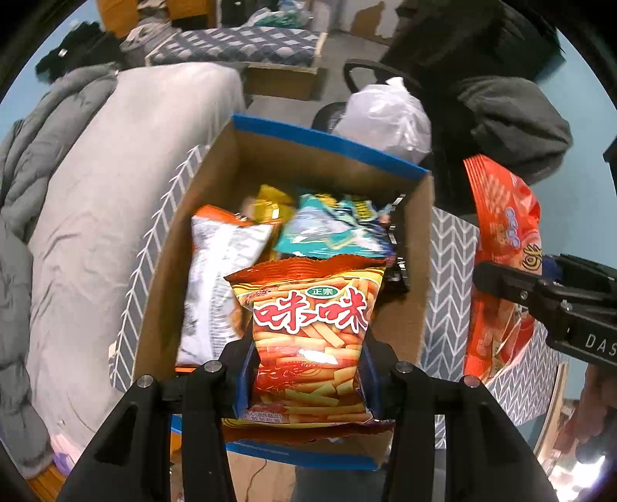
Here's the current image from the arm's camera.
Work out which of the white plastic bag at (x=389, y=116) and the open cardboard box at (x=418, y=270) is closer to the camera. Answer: the open cardboard box
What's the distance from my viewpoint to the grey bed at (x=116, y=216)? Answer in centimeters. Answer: 50.1 cm
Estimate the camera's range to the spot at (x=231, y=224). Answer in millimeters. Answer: 190 mm
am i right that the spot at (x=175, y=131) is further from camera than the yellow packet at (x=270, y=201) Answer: yes
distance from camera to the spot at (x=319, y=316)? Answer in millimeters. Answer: 90 mm
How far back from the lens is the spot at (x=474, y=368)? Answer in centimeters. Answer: 11.5 cm
